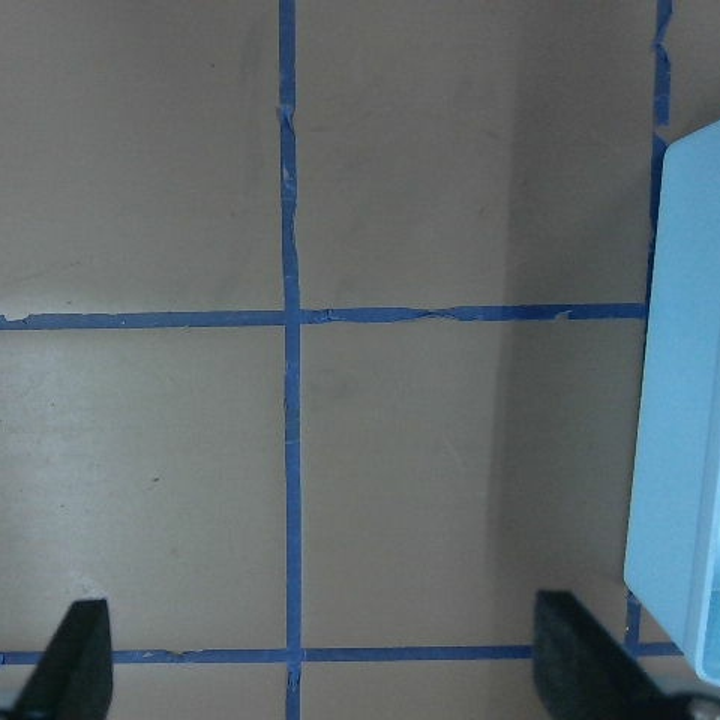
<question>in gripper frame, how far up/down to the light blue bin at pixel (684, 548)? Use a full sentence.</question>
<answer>For the arm to point straight at the light blue bin at pixel (684, 548), its up/down shift in the gripper's frame is 76 mm down.</answer>
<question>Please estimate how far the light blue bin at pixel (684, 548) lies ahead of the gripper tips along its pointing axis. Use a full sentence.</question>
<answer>Ignoring sideways offset, the light blue bin is ahead of the fingertips along the approach axis by 232 mm.</answer>
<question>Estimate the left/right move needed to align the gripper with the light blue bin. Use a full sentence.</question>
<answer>The left/right displacement of the light blue bin relative to the tool tip is 228 mm right.</answer>
